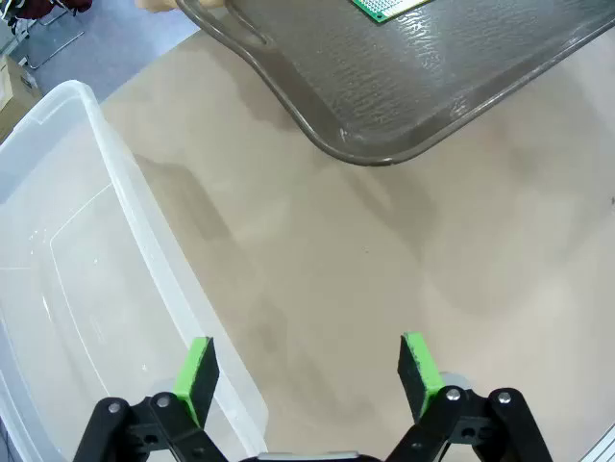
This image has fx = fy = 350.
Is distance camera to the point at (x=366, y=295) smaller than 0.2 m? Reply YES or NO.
NO
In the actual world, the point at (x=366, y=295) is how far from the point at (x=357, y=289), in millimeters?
8
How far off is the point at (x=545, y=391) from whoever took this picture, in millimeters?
221
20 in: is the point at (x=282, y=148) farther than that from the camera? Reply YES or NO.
NO
